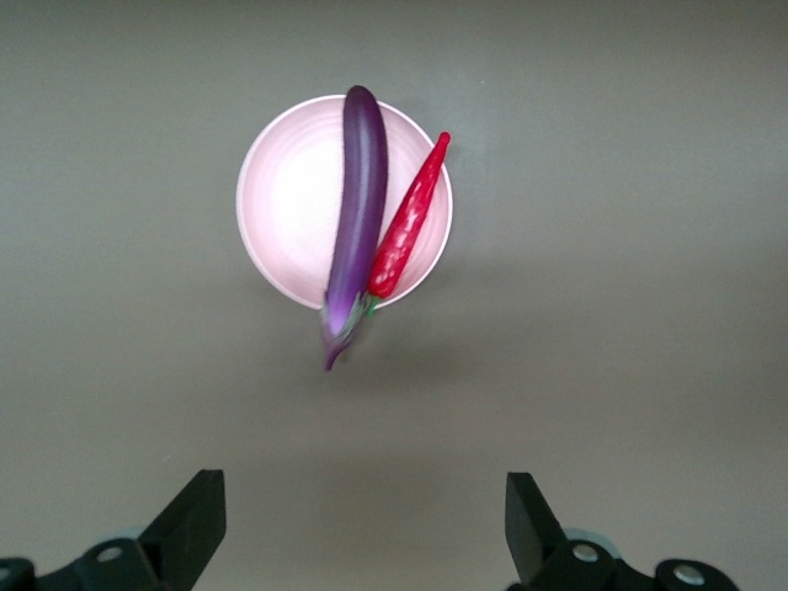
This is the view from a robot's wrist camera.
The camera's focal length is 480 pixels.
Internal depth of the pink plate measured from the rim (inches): 0.9 in
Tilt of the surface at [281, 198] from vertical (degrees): 82°
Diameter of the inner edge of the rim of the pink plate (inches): 7.3 in
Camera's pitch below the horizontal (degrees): 80°
